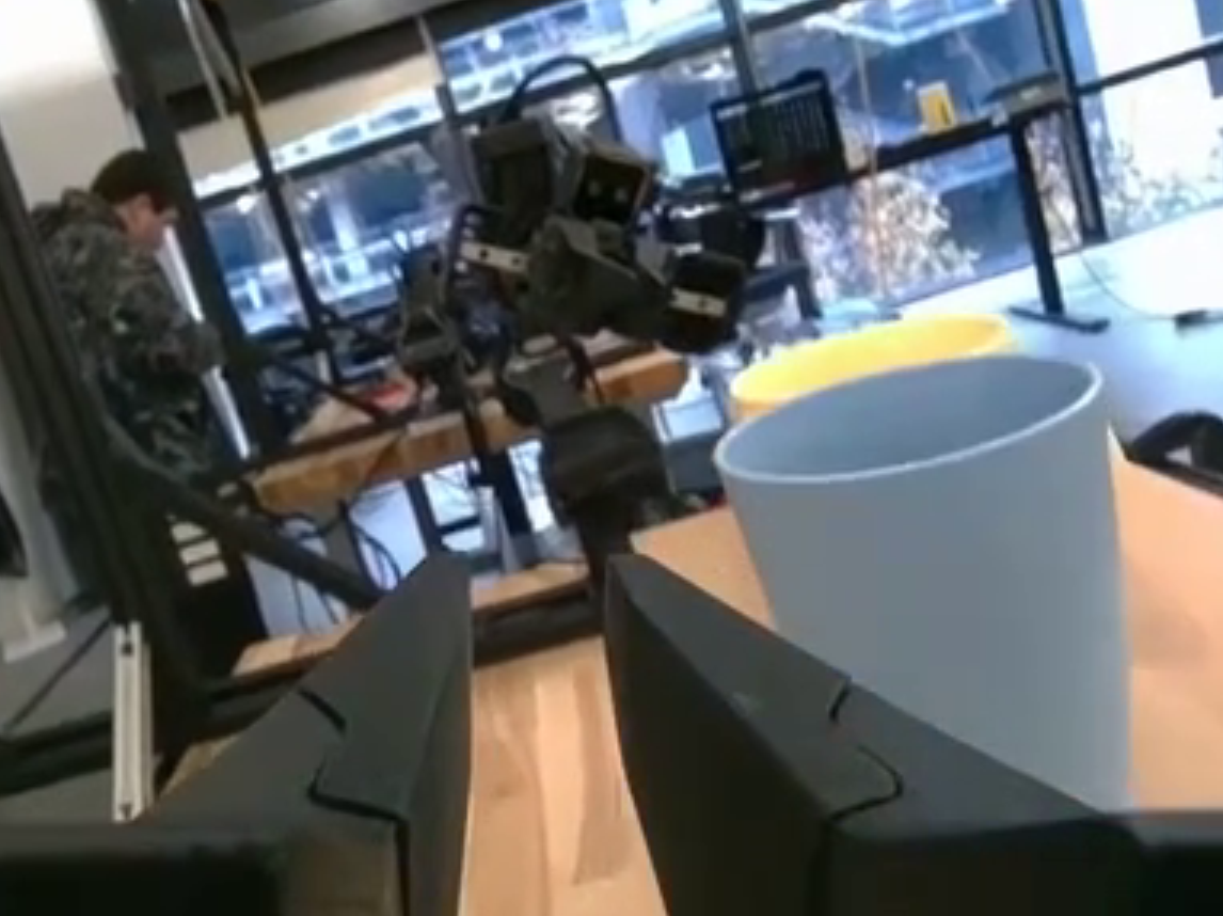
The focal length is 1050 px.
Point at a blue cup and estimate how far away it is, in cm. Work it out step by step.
Pixel: (933, 568)
Endpoints: (771, 603), (1122, 575)
Span in pixels = sqrt((1122 - 771)**2 + (603 - 575)**2) = 352 px
True span ~ 6.5 cm
Depth = focal length * true span / span in pixels = 1050 * 6.5 / 352 = 19.4 cm
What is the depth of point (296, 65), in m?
4.569
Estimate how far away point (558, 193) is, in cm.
62.9
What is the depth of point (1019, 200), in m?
4.434
